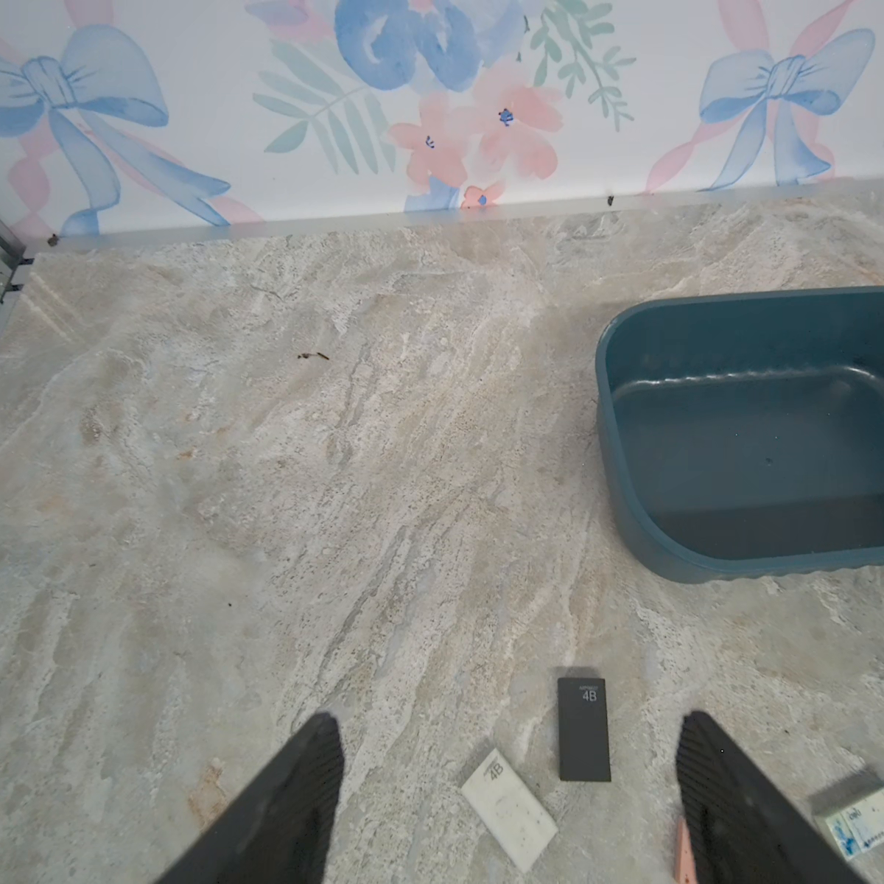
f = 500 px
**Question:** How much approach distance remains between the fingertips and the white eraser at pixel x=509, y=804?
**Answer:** Around 3.1 in.

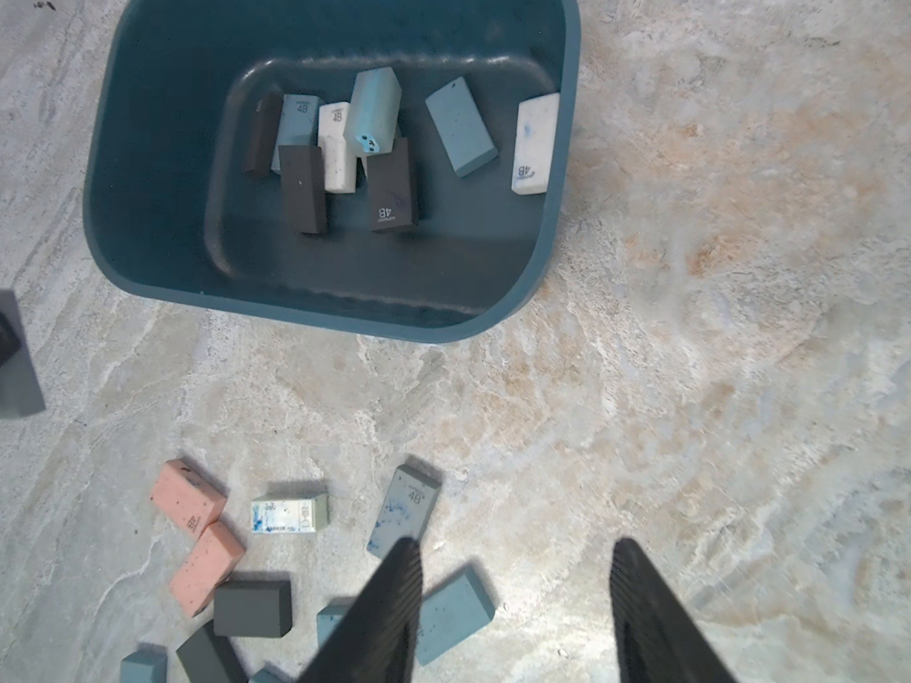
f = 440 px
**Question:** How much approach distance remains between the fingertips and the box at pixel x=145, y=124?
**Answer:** Around 7.7 in.

